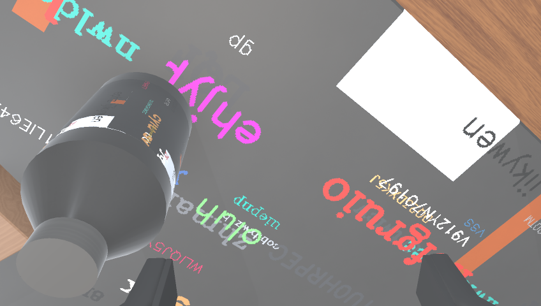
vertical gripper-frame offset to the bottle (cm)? 0.8 centimeters up.
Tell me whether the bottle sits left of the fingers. Yes.
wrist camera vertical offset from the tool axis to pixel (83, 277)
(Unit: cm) 1.7 centimeters down.
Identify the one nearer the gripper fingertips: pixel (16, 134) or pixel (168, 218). Pixel (168, 218).
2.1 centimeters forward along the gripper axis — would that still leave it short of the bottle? Yes.
